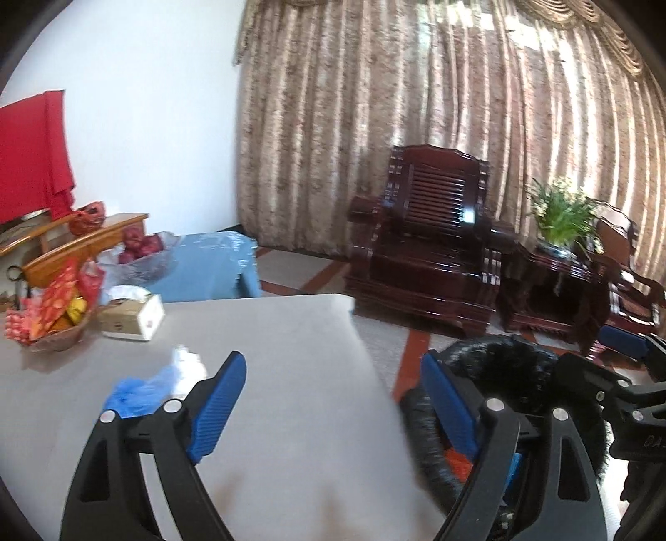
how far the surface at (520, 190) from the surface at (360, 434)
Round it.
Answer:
192 cm
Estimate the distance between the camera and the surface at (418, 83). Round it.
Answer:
140 cm
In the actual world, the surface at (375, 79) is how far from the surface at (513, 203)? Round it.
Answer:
140 cm
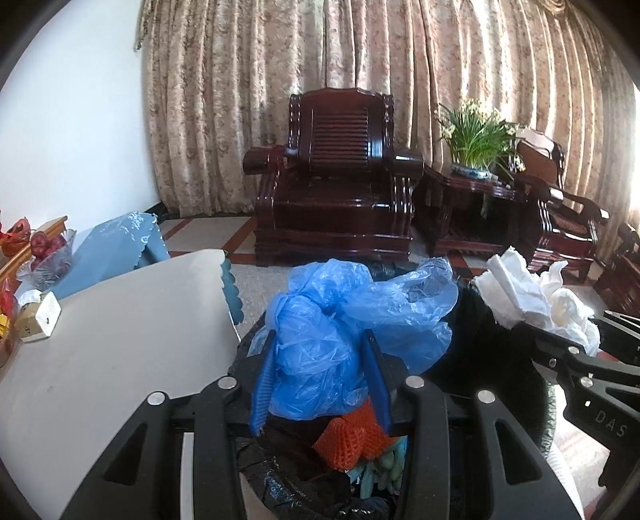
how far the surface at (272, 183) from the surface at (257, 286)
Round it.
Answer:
51 cm
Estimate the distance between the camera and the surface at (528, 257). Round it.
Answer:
109 cm
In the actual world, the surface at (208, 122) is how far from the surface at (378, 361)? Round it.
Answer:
219 cm
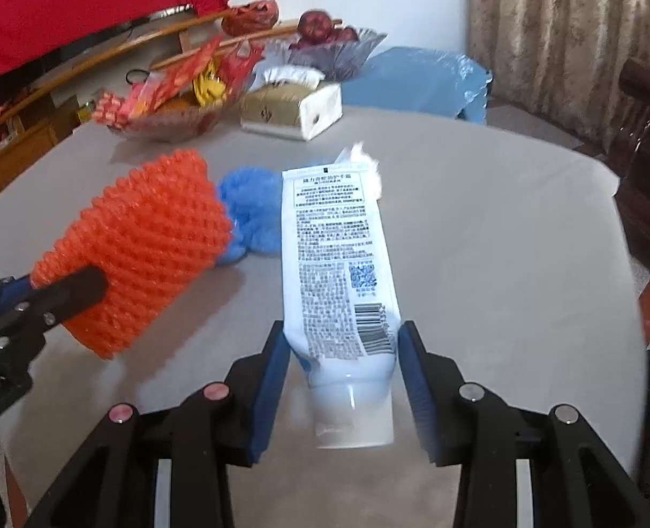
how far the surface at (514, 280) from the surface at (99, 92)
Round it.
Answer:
165 cm
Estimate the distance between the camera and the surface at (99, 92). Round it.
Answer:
108 cm
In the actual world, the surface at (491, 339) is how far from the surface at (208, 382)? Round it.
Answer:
17 cm
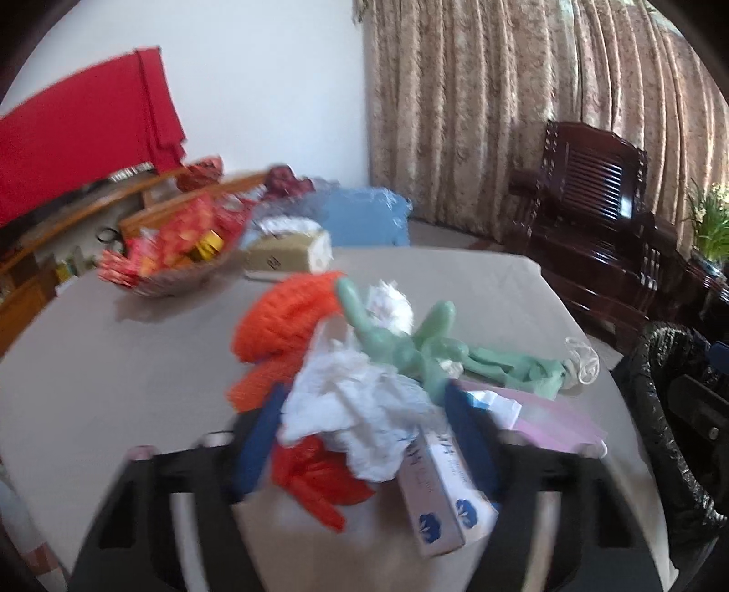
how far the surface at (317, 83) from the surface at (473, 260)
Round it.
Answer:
206 cm
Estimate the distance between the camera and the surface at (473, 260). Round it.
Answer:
44 cm
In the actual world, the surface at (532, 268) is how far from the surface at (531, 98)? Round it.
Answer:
169 cm
